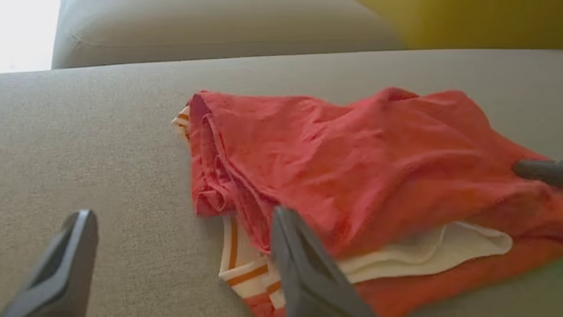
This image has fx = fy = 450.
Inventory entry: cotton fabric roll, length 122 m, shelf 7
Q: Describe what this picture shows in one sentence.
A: Crumpled red fabric lies with some cream and orange-striped fabric on a grey upholstered surface, with dark gripper fingers in view.
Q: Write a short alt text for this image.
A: Rumpled red cloth on grey upholstery
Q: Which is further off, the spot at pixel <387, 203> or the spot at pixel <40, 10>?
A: Looking at the spot at pixel <387, 203> and the spot at pixel <40, 10>, the one further back is the spot at pixel <40, 10>.
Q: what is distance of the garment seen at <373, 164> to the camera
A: Along the camera's viewing axis, the garment seen at <373, 164> is 243 mm out.
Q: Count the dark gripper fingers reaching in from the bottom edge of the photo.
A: There are two gripper fingers at the bottom edge.
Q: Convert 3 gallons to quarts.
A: 12 quarts
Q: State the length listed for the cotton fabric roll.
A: 122 m
